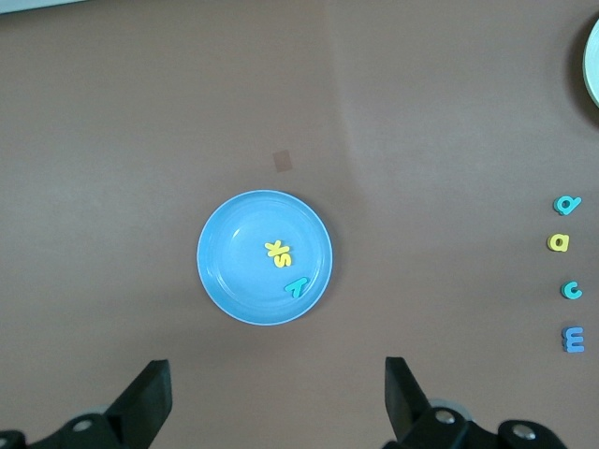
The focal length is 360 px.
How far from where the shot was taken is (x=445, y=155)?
1.727 feet

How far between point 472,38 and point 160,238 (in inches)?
21.61

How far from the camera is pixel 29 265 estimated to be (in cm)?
57.9

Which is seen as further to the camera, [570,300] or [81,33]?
[81,33]

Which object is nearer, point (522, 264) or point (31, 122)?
point (522, 264)

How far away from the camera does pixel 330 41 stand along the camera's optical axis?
53.1 centimetres

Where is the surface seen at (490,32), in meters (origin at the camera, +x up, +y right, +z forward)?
(0.281, 0.270, 0.515)

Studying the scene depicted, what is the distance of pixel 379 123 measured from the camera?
0.531 m

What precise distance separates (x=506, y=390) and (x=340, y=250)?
1.062 feet

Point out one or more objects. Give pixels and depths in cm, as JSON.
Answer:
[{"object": "blue plate", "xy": [233, 272], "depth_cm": 55.0}]

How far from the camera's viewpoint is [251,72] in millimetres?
541

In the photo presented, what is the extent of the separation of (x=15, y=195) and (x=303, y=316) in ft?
1.633

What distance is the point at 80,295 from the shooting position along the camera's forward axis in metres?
0.575

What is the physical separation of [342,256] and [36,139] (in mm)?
514

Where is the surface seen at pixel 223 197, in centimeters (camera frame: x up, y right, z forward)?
(4.7, -12.0, 55.2)

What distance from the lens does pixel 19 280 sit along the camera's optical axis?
1.906 feet

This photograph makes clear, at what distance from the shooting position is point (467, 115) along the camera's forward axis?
522 mm
